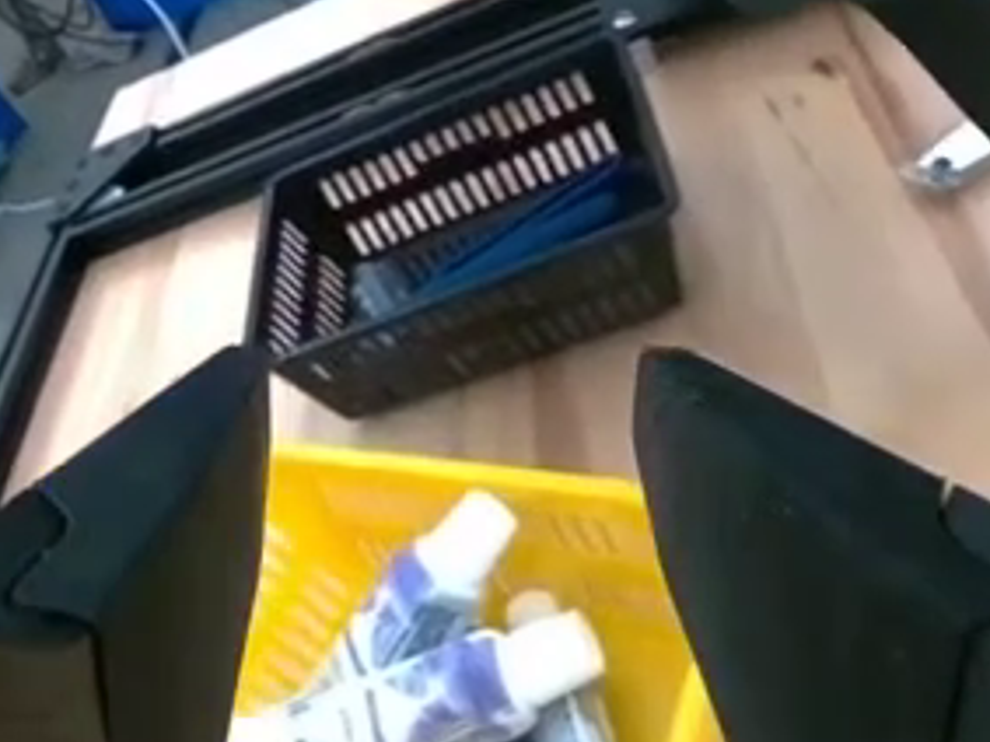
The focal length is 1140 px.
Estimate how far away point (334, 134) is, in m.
0.54
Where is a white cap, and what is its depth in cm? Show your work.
Pixel: (550, 652)
Edges: (504, 681), (592, 637)
Apparent size = √((592 − 504)² + (681 − 637)²) = 98 px
Real size ≈ 2.3 cm
Depth = focal length × real size ÷ apparent size = 1140 × 2.3 ÷ 98 = 26.8 cm
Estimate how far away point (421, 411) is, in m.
0.40
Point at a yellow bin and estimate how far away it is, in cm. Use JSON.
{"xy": [358, 502], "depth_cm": 33.1}
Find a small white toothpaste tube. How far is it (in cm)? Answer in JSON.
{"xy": [390, 726], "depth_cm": 26.9}
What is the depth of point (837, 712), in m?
0.07
